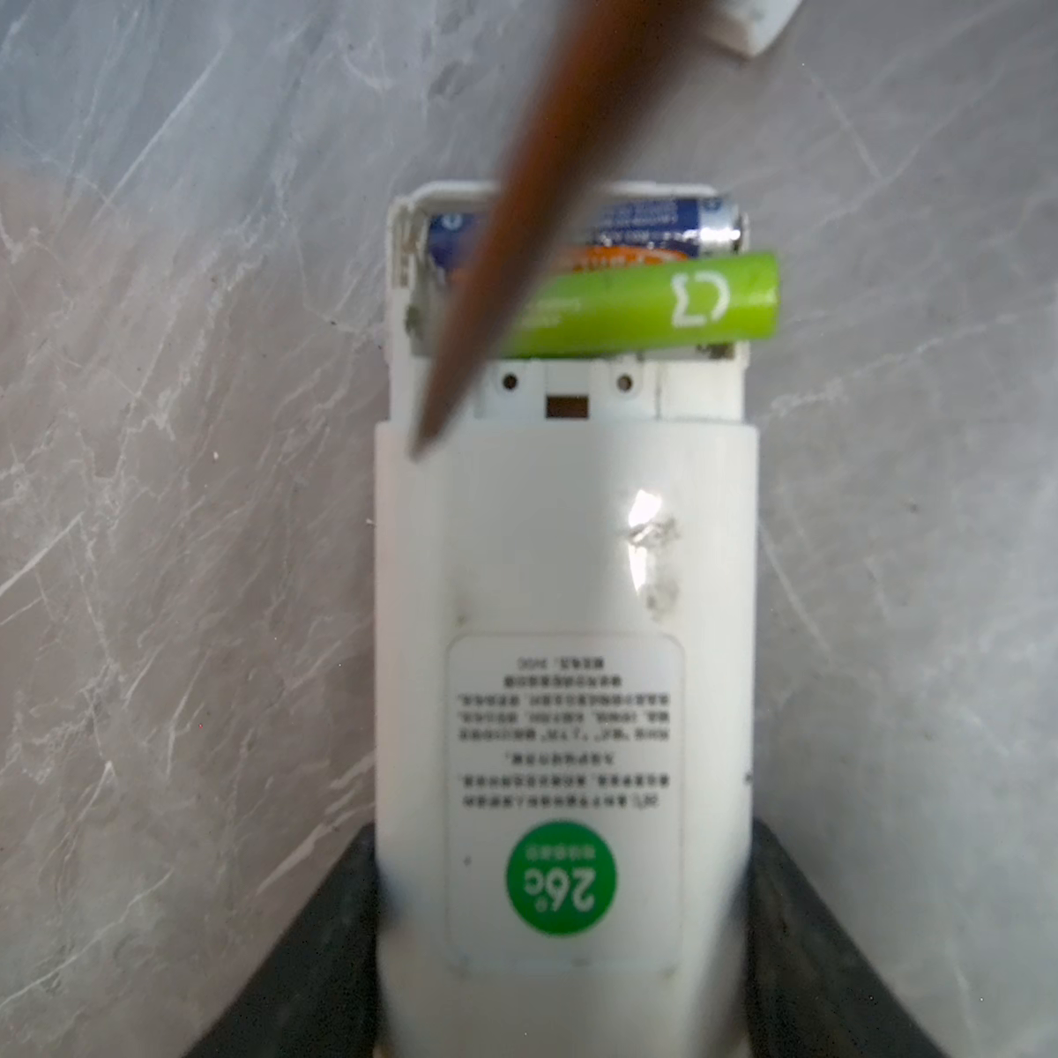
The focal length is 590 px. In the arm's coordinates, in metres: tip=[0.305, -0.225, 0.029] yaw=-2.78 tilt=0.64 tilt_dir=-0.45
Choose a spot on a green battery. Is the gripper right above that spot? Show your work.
Green battery: at (711, 299)
Going straight down, the gripper lands at: (559, 862)
Offset right in the image ≈ 0.025 m
Offset up in the image ≈ 0.078 m
Image right, in the arm's axes = (cos(yaw), sin(yaw)) = (cos(-2.78), sin(-2.78)) = (-0.935, -0.354)
Image up, in the arm's axes = (-sin(yaw), cos(yaw)) = (0.354, -0.935)
Move = offset right * image right + offset up * image up = 0.025 * (-0.935, -0.354) + 0.078 * (0.354, -0.935) = (0.004, -0.082) m
New position = tip + move = (0.305, -0.225) + (0.004, -0.082) = (0.309, -0.307) m
Length of the move = sqrt(0.004^2 + (-0.082)^2) = 0.082 m
Lined up (within 0.02 m)? 0.082 >= 0.02, so no
